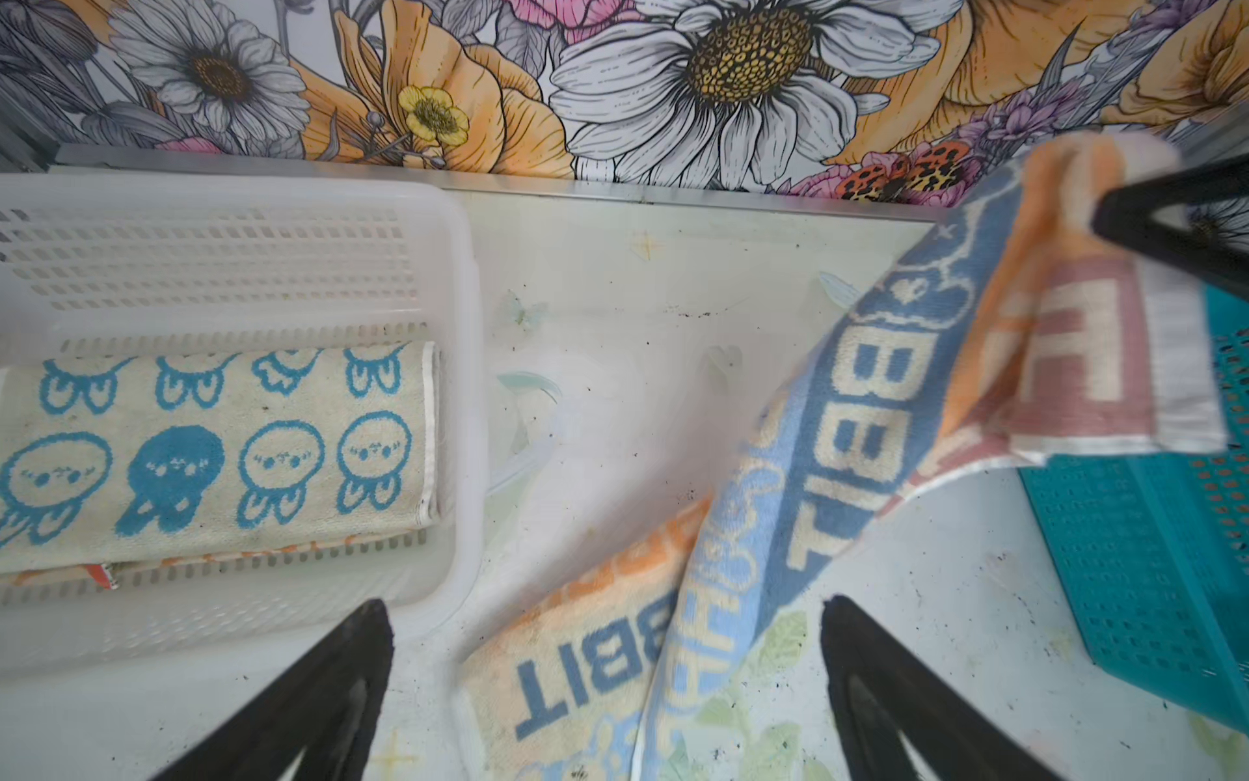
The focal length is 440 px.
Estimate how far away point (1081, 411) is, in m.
0.155
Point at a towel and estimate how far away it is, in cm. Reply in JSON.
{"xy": [171, 457], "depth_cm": 27.8}
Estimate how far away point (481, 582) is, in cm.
31.7
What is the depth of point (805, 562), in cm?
23.5
